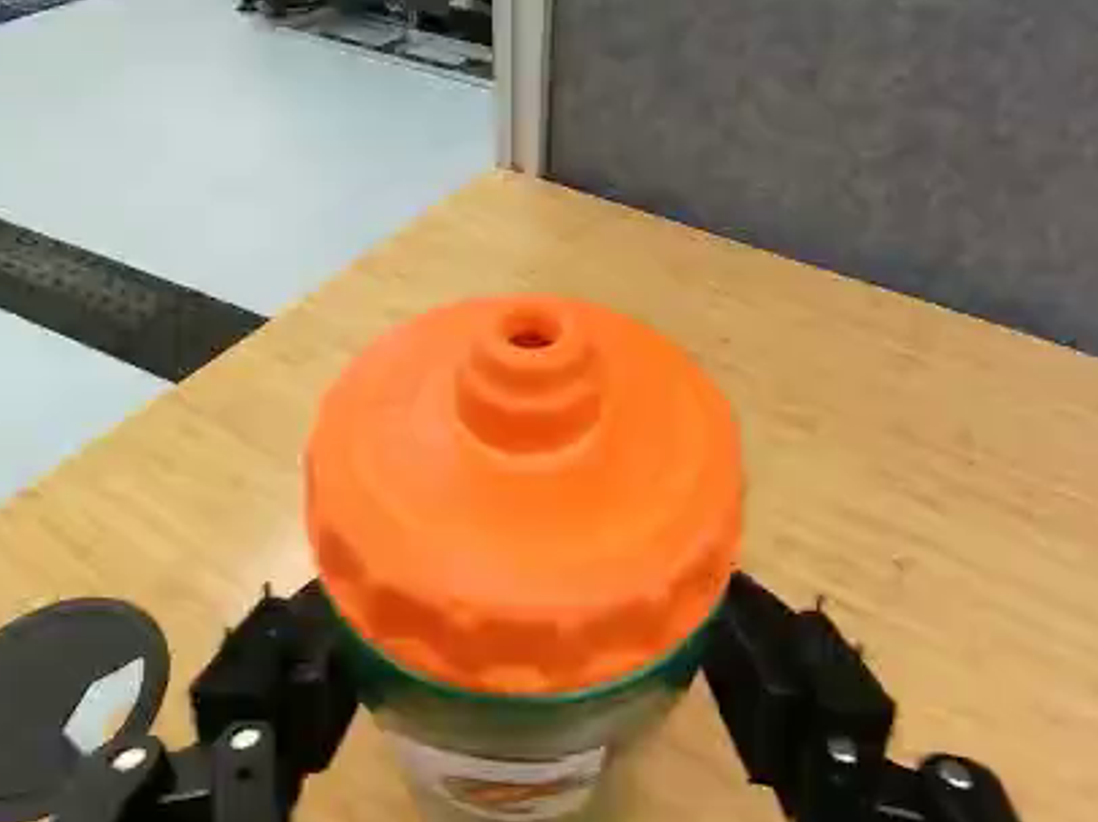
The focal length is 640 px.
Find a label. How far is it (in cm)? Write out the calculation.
Position in the image: (493, 788)
Opposite edges: (412, 777), (591, 787)
Span in the image = √((591 − 412)² + (787 − 777)²) = 179 px
Physical span ≈ 4.1 cm
Distance from the camera = focal length × physical span / span in the image = 640 × 4.1 / 179 = 14.7 cm
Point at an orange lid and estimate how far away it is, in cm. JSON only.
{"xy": [439, 528], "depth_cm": 11.0}
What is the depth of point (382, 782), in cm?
24.9
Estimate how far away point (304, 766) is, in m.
0.129
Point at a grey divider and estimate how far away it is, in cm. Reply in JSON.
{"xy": [1015, 50], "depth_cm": 37.1}
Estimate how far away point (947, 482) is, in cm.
35.4
